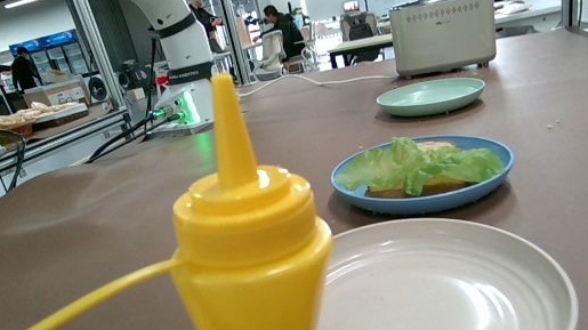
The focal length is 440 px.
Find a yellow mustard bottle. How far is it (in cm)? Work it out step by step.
Pixel: (255, 242)
Edges: (174, 271), (323, 273)
Size in the image = sqrt((323 - 174)^2 + (273 - 271)^2) = 149 px
Real size: about 3.7 cm
Depth = focal length * real size / size in the image = 440 * 3.7 / 149 = 10.9 cm
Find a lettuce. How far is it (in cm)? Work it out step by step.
Pixel: (407, 167)
Edges: (351, 161), (495, 174)
Size in the image = sqrt((495 - 351)^2 + (174 - 161)^2) = 145 px
Real size: about 15.1 cm
Depth = focal length * real size / size in the image = 440 * 15.1 / 145 = 45.8 cm
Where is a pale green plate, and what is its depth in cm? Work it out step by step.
Pixel: (458, 93)
Edges: (380, 107), (483, 87)
Size in the image = sqrt((483 - 380)^2 + (107 - 87)^2) = 105 px
Real size: about 19.2 cm
Depth = focal length * real size / size in the image = 440 * 19.2 / 105 = 80.5 cm
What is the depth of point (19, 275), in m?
0.491
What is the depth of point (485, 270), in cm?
31.6
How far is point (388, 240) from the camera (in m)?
0.369
